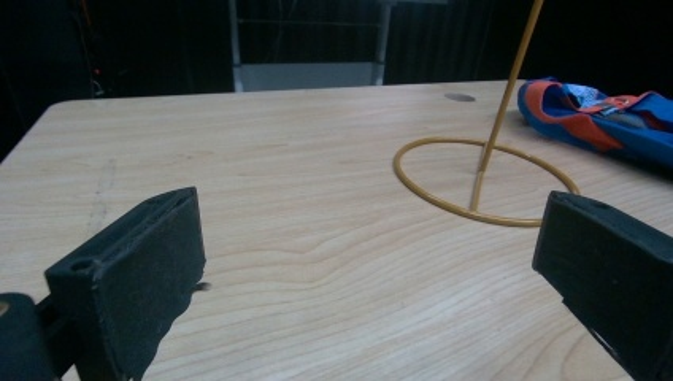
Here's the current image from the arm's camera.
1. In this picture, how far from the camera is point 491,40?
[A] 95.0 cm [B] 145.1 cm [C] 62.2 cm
B
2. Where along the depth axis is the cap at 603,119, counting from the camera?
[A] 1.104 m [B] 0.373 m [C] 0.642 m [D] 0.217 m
B
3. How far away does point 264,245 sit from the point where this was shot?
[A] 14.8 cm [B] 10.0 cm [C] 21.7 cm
C
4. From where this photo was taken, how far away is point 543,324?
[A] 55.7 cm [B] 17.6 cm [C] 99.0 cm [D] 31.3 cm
B
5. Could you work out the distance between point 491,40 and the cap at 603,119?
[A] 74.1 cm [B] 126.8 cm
B
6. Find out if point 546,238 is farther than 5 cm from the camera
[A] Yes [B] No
A
